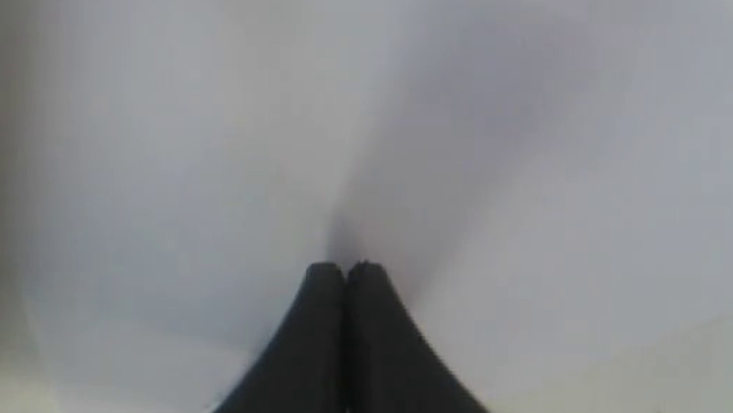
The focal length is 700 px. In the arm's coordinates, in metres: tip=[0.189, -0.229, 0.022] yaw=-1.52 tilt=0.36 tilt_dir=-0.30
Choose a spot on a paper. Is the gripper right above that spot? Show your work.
Paper: at (236, 32)
Where the gripper would land: (339, 309)
Error right in the picture ~ -0.018 m
Error up in the picture ~ 0.049 m
Picture right, in the arm's axes = (cos(yaw), sin(yaw)) = (cos(-1.52), sin(-1.52)) = (0.051, -0.999)
Picture up, in the arm's axes = (-sin(yaw), cos(yaw)) = (0.999, 0.051)
Move = error right * picture right + error up * picture up = -0.018 * (0.051, -0.999) + 0.049 * (0.999, 0.051) = (0.048, 0.020) m
Target = tip + move = (0.189, -0.229) + (0.048, 0.020) = (0.237, -0.209) m
Distance to move = sqrt(0.048**2 + 0.020**2) = 0.052 m
Lined up (within 0.02 m)? 0.052 >= 0.02, so no
